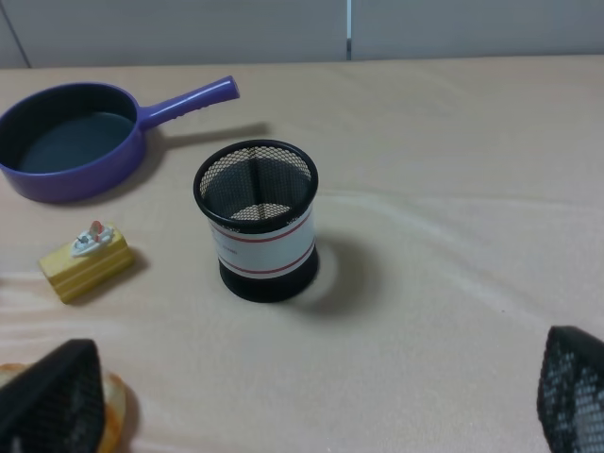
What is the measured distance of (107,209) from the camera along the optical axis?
53.3 cm

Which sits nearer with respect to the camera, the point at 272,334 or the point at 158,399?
the point at 158,399

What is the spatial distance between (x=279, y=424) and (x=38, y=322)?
0.211 meters

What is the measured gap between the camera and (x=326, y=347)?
428mm

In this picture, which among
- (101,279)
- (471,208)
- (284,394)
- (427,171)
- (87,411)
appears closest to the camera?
(87,411)

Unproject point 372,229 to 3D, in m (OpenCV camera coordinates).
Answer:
(0.060, 0.002, 0.504)

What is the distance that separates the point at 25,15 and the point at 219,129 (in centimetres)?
27.4

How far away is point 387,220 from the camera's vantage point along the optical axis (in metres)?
0.511

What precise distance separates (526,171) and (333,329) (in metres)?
0.250

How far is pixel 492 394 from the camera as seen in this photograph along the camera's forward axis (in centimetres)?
39.9

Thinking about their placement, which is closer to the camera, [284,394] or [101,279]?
[284,394]

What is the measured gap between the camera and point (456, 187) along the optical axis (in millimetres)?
533

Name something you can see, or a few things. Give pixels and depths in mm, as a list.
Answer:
- slice (85, 261): 455 mm

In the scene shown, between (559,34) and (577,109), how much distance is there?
11.1 centimetres

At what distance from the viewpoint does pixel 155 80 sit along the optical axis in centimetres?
66.9

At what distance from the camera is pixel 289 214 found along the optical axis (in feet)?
1.290

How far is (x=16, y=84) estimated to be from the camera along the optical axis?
0.675m

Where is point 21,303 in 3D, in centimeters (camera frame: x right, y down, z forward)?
(-22.8, 6.2, 46.7)
